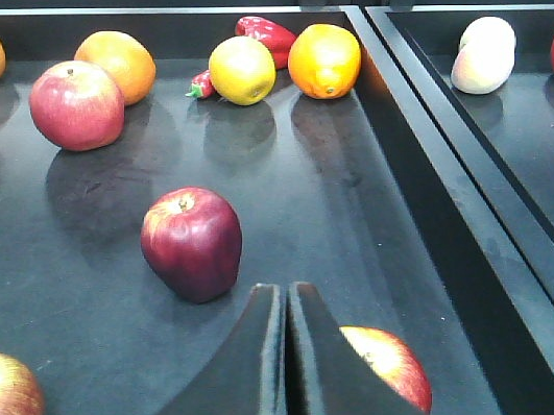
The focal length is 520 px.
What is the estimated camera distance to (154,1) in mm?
824

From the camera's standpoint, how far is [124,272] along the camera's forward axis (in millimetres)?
434

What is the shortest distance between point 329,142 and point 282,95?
13.0cm

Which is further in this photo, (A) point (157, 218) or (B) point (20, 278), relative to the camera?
(B) point (20, 278)

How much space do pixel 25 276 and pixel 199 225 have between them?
6.77 inches

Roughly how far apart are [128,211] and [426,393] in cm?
32.5

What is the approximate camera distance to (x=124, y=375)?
35.9 cm

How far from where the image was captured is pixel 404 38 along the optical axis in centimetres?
74.6

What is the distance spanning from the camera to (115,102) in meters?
0.555

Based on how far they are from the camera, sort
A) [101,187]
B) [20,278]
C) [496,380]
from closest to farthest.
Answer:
[496,380], [20,278], [101,187]

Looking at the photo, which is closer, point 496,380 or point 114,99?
point 496,380

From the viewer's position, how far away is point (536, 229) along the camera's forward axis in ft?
1.254

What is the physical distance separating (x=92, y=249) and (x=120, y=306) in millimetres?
75

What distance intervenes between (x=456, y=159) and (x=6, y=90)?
58.1cm

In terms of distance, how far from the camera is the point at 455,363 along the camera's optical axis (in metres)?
0.368

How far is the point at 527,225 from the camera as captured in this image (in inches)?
15.20

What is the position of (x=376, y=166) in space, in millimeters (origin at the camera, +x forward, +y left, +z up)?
(559, -108, 45)

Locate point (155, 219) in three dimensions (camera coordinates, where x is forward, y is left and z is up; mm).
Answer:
(370, 86, -9)

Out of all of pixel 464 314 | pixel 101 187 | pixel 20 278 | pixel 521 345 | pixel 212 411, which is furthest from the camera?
pixel 101 187

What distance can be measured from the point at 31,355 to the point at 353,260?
256mm

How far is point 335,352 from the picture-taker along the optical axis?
0.285ft

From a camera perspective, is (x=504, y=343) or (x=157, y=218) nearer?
(x=504, y=343)

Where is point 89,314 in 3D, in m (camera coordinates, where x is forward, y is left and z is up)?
(0.400, 0.143, -0.081)
